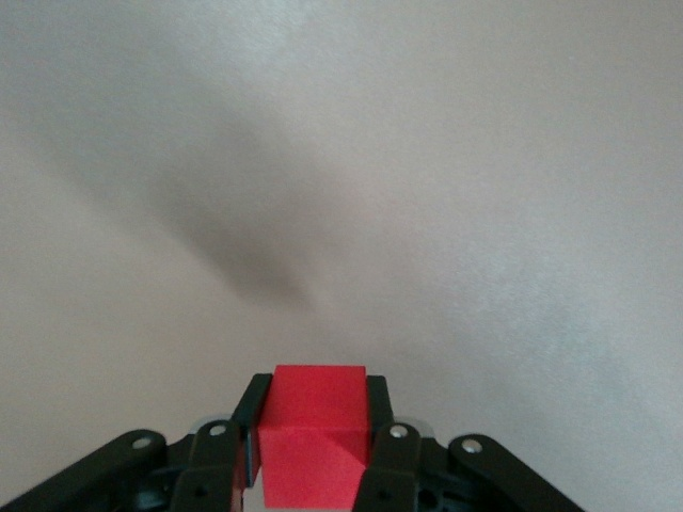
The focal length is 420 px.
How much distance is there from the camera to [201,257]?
241 mm

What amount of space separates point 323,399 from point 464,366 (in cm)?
14.0

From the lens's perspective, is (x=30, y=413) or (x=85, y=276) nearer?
(x=85, y=276)

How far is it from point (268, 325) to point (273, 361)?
0.024m

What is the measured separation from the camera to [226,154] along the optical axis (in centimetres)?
22.5

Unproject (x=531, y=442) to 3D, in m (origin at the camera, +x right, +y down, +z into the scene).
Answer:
(0.117, 0.113, 0.256)

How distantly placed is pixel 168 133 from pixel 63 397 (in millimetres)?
193

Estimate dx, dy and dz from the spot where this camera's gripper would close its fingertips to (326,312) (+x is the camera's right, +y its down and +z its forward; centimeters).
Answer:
(-0.1, -3.2, 8.1)

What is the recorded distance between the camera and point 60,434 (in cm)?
28.5

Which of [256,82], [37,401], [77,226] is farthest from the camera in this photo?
[37,401]

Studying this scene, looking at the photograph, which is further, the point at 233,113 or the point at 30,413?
the point at 30,413

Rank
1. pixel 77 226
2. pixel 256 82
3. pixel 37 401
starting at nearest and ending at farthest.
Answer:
pixel 256 82 < pixel 77 226 < pixel 37 401

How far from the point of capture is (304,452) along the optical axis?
12.4cm

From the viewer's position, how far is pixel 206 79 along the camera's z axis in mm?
215

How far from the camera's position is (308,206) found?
0.229 m

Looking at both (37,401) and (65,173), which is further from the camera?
(37,401)

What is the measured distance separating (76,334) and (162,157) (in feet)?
0.429

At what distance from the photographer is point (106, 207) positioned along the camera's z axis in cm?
23.7

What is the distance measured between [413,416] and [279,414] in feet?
0.508

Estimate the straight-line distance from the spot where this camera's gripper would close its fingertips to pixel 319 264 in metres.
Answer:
0.095

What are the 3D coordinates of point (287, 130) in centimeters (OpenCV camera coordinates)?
(-3.0, -6.9, 22.0)

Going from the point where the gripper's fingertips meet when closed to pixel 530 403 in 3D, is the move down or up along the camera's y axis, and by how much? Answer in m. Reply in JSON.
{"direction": "down", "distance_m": 0.025}

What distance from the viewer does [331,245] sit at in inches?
9.23

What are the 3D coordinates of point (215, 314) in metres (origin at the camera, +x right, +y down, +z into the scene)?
(-0.079, 0.033, 0.251)

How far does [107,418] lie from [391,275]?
0.216m

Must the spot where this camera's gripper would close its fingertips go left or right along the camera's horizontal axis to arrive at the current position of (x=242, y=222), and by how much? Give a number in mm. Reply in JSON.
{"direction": "left", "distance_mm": 48}

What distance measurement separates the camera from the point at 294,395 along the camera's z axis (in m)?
0.136
